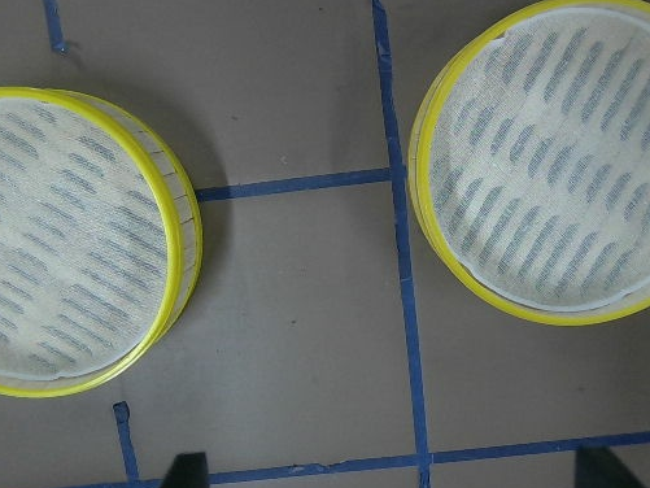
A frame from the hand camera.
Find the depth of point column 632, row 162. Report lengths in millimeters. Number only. 427
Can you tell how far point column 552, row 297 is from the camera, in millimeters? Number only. 441
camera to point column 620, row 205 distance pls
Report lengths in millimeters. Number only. 432
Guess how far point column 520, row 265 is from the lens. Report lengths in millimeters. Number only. 442
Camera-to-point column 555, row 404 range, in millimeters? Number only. 486
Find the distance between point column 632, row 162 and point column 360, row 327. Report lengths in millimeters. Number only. 236
